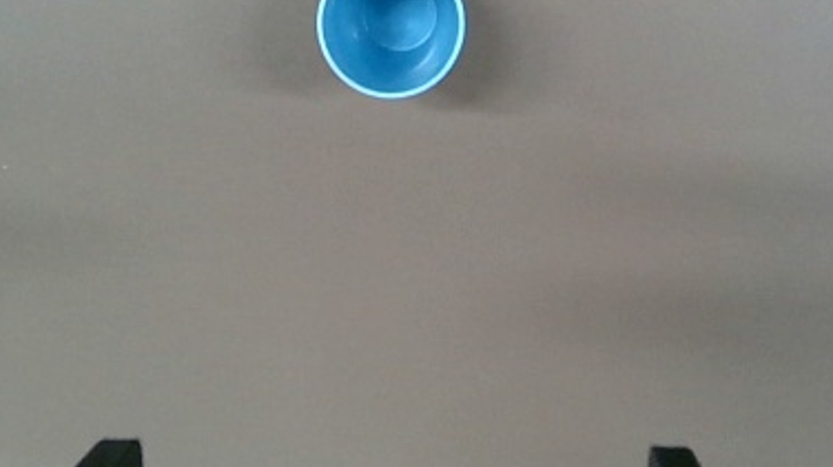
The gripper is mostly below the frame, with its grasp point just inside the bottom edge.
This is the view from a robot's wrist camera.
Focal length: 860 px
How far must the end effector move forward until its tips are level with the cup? 0.401 m.
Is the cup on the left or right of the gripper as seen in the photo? Hmm, left.
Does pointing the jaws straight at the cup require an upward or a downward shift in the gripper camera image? Up.
